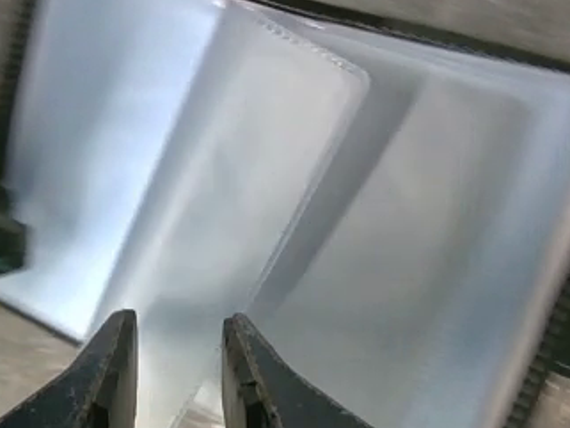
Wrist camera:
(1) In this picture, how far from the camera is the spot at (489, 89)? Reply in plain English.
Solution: Close to 0.154 m.
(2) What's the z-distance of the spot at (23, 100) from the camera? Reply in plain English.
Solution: Maybe 0.191 m.
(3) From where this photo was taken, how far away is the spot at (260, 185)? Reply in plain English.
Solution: I'd estimate 0.164 m.
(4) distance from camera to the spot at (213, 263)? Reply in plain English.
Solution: That's 0.160 m.
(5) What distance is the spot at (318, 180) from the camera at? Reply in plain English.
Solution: Roughly 0.163 m.
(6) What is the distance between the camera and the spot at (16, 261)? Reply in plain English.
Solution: Somewhere near 0.170 m.
